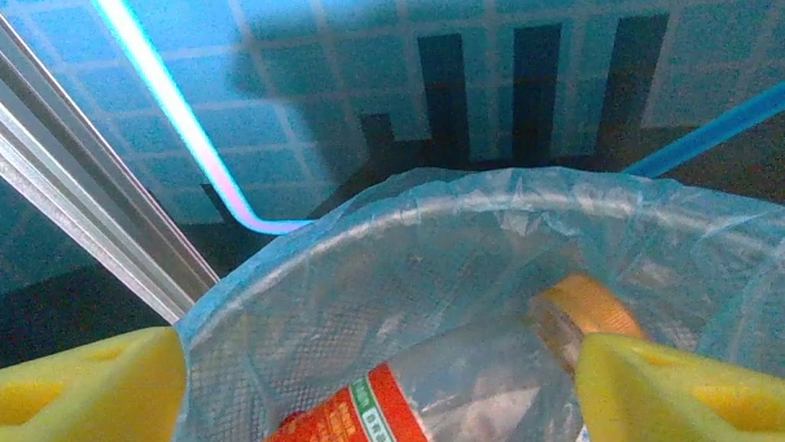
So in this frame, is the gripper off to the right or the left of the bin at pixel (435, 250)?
Left.
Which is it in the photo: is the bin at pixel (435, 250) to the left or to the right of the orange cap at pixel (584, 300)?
Left.
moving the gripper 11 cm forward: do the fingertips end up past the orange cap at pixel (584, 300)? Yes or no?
Yes.
